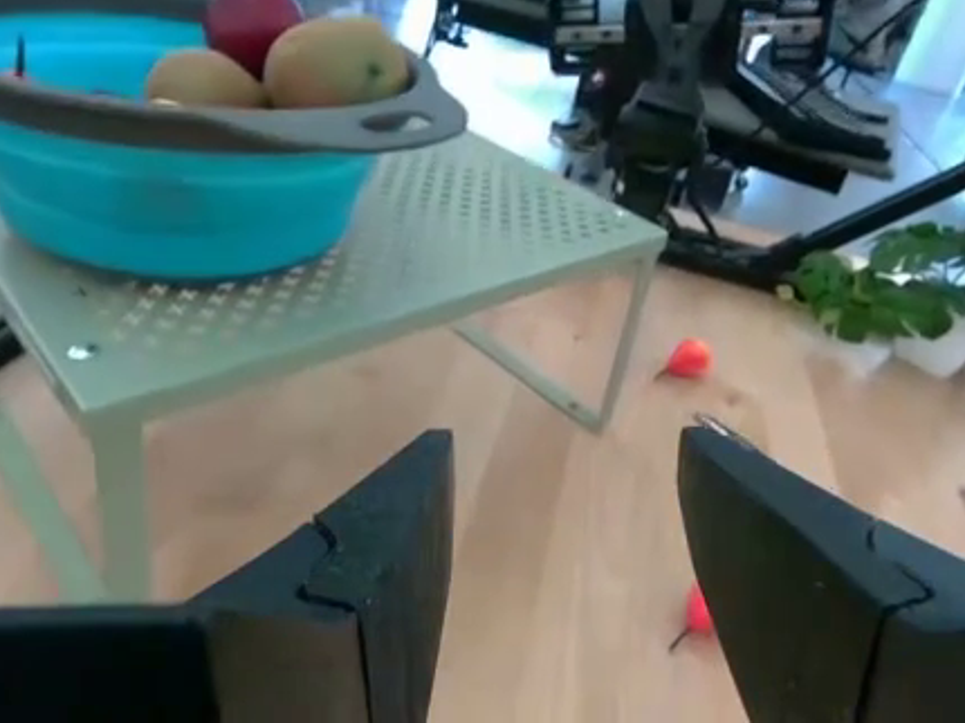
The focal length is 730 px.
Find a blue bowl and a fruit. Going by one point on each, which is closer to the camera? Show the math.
Blue bowl: at (162, 194), depth ~ 23.2 cm
Fruit: at (337, 63), depth ~ 29.2 cm
Depths: 23.2 < 29.2
Answer: blue bowl
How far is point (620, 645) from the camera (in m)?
0.360
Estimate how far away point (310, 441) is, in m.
0.441
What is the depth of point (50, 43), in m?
0.325
